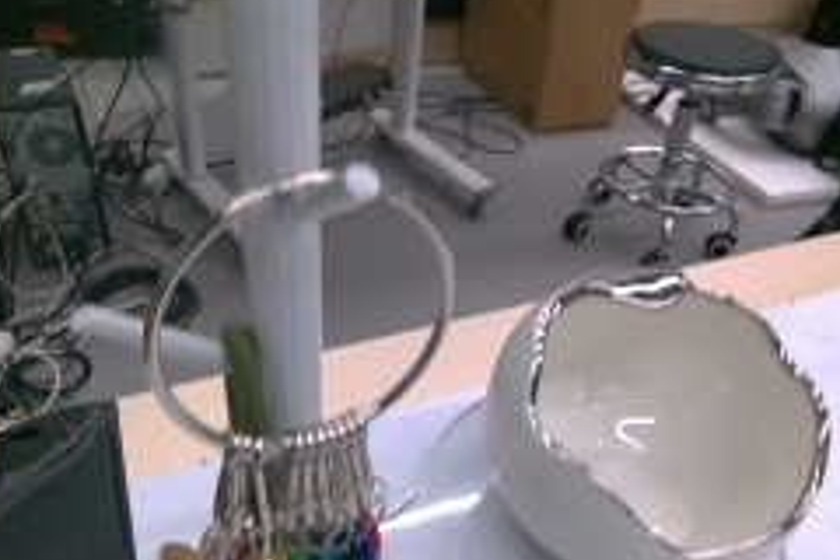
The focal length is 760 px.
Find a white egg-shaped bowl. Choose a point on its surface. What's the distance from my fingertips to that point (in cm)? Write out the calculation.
Where the fingertips would meet: pixel (481, 442), depth ≈ 11.4 cm
White egg-shaped bowl: pixel (656, 418), depth ≈ 35.2 cm
Forward = object depth - fingertip depth = 35.2 - 11.4 = 23.8 cm
Right of the fingertips ≈ 10.1 cm
Down from the fingertips ≈ 0.5 cm
Total distance = sqrt(forward^2 + right^2 + down^2) = sqrt(23.8^2 + 10.1^2 + 0.5^2) = 25.9 cm
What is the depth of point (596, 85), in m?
2.216
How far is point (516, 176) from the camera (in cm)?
202.0
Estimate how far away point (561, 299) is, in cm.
30.2
